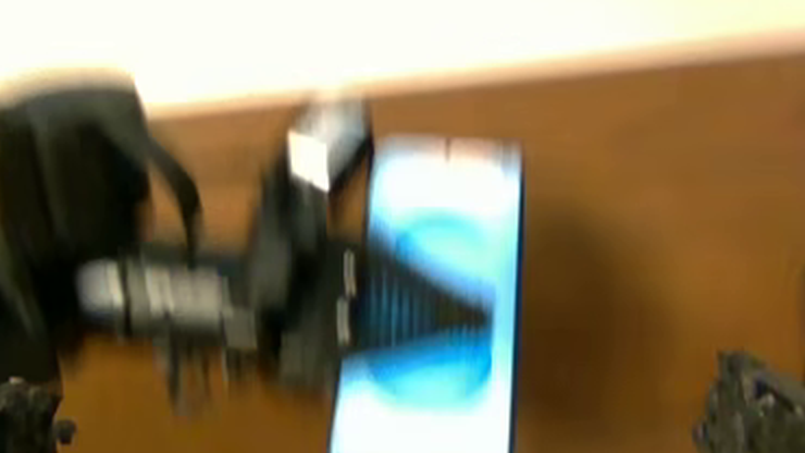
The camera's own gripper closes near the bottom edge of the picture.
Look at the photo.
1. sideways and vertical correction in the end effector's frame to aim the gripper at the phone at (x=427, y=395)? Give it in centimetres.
right 2.9 / down 13.3
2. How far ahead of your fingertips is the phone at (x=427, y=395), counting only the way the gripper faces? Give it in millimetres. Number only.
158
